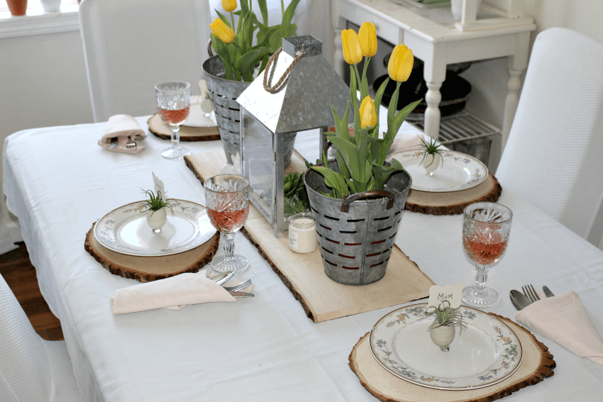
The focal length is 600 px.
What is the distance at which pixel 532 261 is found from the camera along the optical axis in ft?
3.65

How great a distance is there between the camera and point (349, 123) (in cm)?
122

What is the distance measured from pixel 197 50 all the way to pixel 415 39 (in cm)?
82

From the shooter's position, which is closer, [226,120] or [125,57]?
[226,120]

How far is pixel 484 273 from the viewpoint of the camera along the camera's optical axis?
1018 millimetres

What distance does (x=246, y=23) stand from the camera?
1.34 meters

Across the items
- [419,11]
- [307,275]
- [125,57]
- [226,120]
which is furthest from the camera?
[419,11]

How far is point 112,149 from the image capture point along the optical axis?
1.57 meters

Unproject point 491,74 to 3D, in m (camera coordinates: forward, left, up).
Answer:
(2.62, -0.83, 0.55)

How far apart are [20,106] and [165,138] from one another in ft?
4.31

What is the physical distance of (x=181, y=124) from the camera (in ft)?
5.44

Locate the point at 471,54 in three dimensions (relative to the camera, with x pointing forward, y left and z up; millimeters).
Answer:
(2236, -631, 543)

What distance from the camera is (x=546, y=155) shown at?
4.78 feet

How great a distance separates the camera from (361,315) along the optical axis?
980 millimetres

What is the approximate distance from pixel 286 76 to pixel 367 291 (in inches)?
15.9

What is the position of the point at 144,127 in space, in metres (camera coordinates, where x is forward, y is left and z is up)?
(1.71, 0.45, 0.21)

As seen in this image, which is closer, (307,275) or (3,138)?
(307,275)

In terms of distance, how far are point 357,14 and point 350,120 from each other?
5.47ft

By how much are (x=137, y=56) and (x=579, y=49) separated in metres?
1.40

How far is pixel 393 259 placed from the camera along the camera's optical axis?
1105 millimetres

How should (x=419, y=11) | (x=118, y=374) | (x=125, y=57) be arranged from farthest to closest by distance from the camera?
(x=419, y=11) → (x=125, y=57) → (x=118, y=374)

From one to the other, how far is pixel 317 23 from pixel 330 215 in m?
2.18

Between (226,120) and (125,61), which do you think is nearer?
(226,120)
